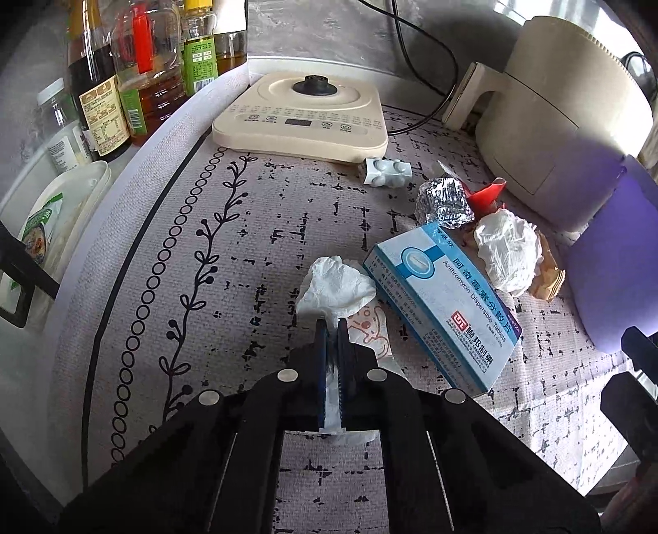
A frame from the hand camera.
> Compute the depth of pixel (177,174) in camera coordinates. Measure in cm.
about 19.5 centimeters
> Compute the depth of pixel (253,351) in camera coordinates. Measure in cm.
about 12.8 centimeters
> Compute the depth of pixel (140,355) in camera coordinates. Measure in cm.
about 11.3 centimeters
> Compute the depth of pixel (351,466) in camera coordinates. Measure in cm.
about 10.0 centimeters
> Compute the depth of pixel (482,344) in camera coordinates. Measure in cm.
about 11.4 centimeters
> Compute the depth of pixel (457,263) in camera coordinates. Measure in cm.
about 14.6 centimeters
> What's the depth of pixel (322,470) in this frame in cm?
about 9.7 centimeters
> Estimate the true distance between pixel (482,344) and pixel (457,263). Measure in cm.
about 5.4 centimeters
